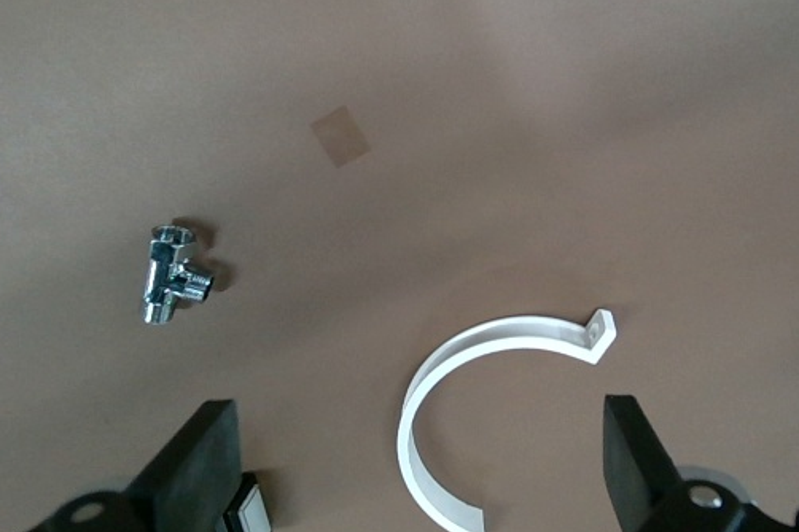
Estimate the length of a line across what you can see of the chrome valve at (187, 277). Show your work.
Physical size ≈ 3.8 cm
Endpoints: (146, 272), (214, 281)
Size in pixels = √((214 - 146)² + (281 - 272)²) = 69 px
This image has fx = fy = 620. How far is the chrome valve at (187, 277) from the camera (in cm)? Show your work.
Depth = focal length × physical size / size in pixels = 620 × 3.8 / 69 = 34.1 cm
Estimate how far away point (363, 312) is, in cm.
38.1
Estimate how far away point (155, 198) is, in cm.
35.9
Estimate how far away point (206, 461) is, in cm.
13.1
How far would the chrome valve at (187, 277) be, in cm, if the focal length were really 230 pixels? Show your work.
Depth = focal length × physical size / size in pixels = 230 × 3.8 / 69 = 12.7 cm
